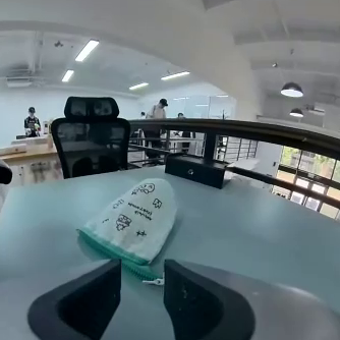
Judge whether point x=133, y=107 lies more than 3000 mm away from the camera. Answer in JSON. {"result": true}
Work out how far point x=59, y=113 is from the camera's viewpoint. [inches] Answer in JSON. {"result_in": 159.3}
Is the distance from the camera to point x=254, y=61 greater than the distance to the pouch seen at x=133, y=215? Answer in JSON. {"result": true}
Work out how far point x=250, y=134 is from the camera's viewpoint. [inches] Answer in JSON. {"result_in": 27.3}
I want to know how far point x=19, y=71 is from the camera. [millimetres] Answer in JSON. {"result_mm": 2975}
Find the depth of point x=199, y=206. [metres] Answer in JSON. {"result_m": 0.403}
